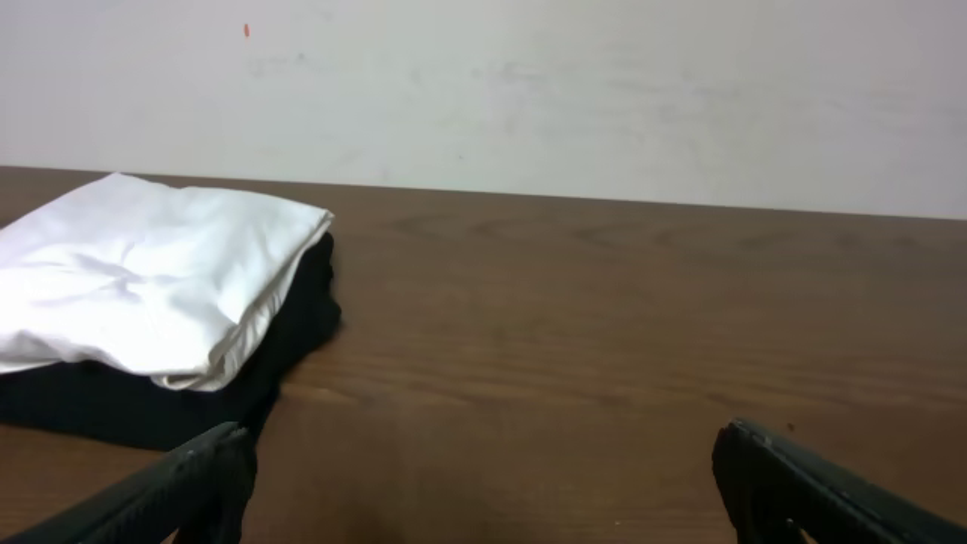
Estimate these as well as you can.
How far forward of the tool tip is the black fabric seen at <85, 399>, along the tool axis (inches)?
5.4 inches
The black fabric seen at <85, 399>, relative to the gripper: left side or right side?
left
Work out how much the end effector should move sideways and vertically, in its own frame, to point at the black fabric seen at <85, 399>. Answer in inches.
left: 8.8 inches, down: 4.3 inches
